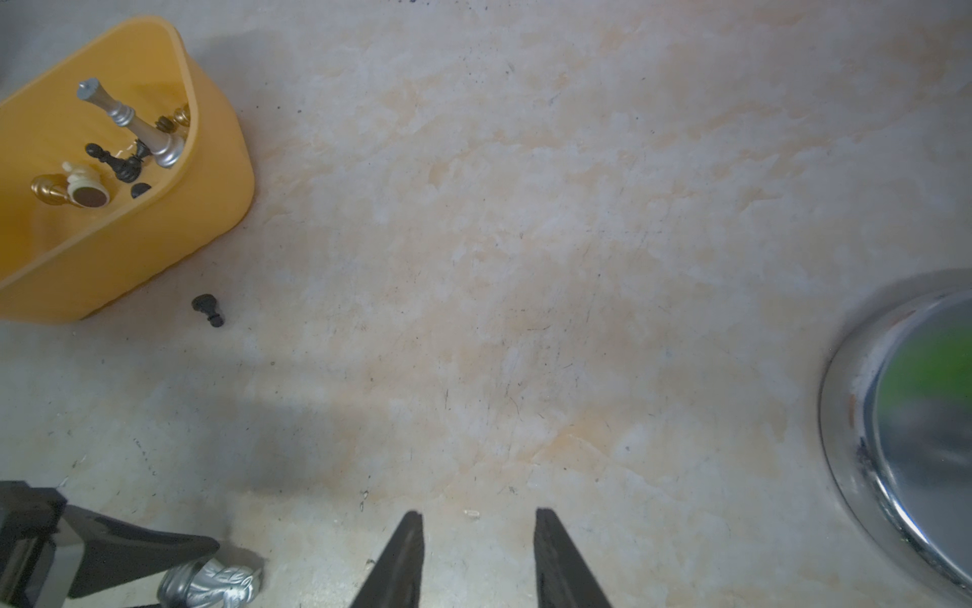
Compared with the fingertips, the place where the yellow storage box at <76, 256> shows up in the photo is higher.
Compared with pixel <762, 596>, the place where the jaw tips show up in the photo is higher.
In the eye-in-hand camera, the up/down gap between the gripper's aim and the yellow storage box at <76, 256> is 1.9 cm up.
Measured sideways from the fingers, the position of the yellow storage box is 28.0 cm to the left.
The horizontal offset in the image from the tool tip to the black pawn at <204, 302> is 21.3 cm to the left.
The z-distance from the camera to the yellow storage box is 23.3 cm.
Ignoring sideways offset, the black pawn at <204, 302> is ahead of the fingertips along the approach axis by 17.2 cm.
